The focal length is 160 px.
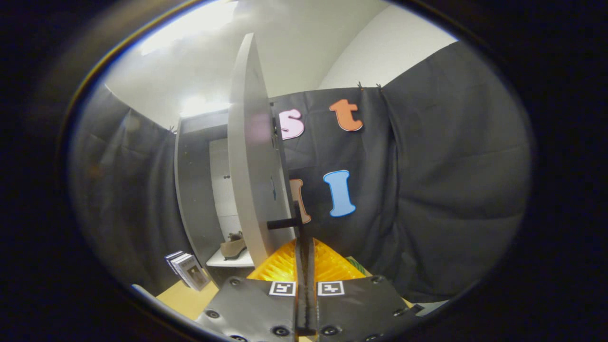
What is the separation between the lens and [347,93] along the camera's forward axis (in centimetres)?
91.1

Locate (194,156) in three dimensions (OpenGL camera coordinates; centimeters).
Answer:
(-46.7, 9.8, -51.6)

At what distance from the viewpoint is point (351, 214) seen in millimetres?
881

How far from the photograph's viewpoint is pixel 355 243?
0.873 meters

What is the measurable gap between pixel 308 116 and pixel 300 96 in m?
0.205

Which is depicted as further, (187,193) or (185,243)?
(185,243)

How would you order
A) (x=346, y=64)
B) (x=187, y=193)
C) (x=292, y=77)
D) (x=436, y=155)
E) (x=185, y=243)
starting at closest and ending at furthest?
(x=187, y=193), (x=436, y=155), (x=185, y=243), (x=346, y=64), (x=292, y=77)

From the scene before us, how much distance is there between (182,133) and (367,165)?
3.112 feet

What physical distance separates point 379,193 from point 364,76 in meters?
1.204

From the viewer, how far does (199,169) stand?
0.548 metres

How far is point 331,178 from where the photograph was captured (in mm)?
893

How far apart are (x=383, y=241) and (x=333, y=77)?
2187 mm

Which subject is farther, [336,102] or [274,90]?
[274,90]

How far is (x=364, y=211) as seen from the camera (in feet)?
2.852

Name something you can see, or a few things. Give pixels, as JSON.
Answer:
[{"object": "door handle", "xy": [291, 221]}]

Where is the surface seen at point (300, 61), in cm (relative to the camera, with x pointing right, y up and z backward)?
(-10.2, 177.7, -152.1)

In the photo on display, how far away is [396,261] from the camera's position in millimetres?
819

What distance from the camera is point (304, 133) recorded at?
92.2cm
